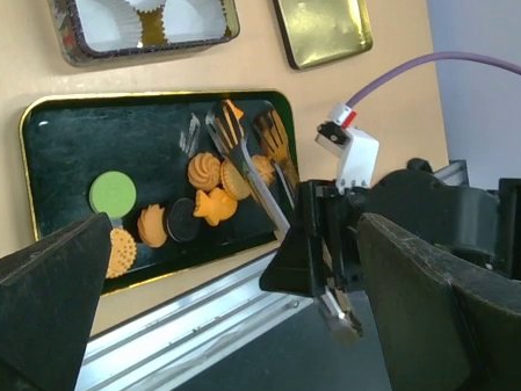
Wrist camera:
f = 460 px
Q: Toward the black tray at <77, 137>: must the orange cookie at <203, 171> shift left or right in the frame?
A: Left.
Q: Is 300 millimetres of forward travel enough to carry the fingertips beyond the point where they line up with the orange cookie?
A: Yes.
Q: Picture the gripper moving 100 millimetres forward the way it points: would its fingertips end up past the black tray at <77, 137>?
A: No.
